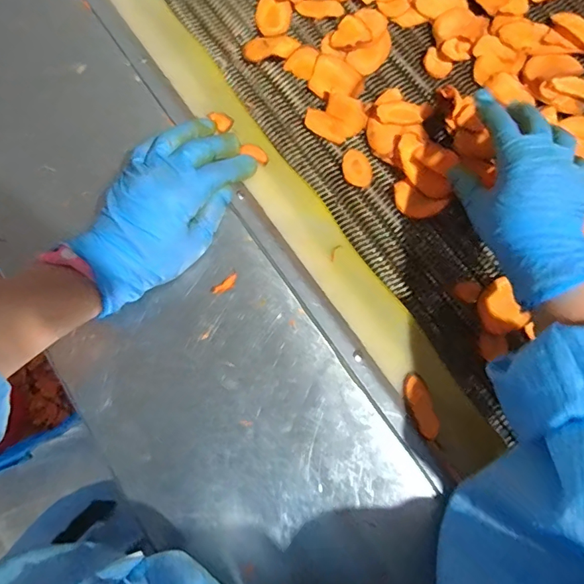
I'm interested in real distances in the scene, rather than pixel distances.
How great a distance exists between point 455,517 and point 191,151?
31.4cm

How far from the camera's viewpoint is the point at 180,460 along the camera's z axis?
0.335 meters

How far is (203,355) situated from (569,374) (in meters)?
0.242

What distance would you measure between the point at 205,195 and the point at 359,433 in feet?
0.681

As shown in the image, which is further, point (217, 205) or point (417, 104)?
point (417, 104)

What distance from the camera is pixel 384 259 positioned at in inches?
16.78

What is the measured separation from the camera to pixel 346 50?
1.475 ft

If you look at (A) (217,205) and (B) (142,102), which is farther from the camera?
(B) (142,102)

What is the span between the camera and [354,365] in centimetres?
34.9

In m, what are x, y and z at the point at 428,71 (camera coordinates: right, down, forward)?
(0.140, -0.226, 0.450)

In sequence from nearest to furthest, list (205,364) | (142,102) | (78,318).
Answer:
(78,318) < (205,364) < (142,102)

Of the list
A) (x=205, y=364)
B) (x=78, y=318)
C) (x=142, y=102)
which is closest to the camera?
(x=78, y=318)

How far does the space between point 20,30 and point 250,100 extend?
22.1cm

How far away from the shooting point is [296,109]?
1.481 feet

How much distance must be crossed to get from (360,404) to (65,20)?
427 mm

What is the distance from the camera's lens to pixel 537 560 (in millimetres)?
270

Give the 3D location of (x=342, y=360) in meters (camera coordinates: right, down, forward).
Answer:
(0.038, 0.051, 0.348)

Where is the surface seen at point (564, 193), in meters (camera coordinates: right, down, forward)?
(0.198, -0.072, 0.327)

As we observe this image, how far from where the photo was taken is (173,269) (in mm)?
344

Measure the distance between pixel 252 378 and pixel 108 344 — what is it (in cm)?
11.4

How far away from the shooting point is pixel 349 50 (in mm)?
449

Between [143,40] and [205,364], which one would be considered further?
[143,40]

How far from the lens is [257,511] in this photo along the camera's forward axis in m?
0.331
